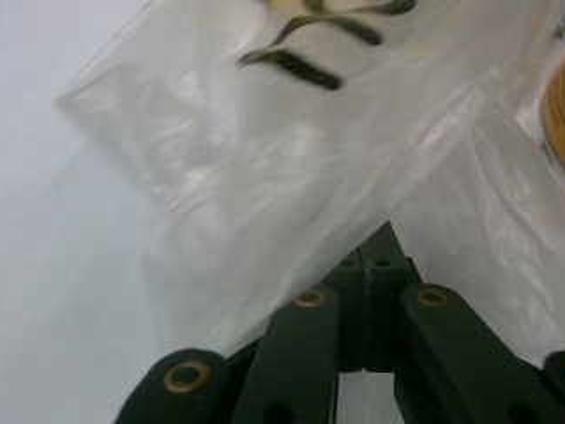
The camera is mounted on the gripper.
does point column 43, row 350 sit further than 50 millimetres away from the lens
True or false? -> True.
Range to point column 45, row 294? -> Around 123 millimetres.
Guess how far point column 502, row 59 is from the lens. -> Around 130 millimetres.
Tell me how far into the scene point column 392, row 334 sits, measured from the camera. -> Around 76 millimetres.
Estimate, in the real 3D scene, the distance from point column 502, row 59 to point column 382, row 90. -> Around 45 millimetres.
Is point column 355, row 325 less than 40 millimetres away from where the picture was taken? True or false? -> False.
Tell me the distance from the viewpoint to point column 325, row 165. -> Around 116 millimetres.
